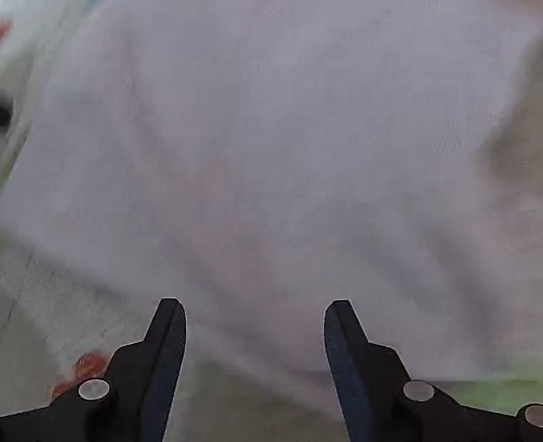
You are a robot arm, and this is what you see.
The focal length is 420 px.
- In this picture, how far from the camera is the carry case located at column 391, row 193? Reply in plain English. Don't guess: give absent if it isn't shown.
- absent
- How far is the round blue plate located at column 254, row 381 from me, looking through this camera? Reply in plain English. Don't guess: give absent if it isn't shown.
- absent
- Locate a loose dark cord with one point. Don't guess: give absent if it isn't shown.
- absent
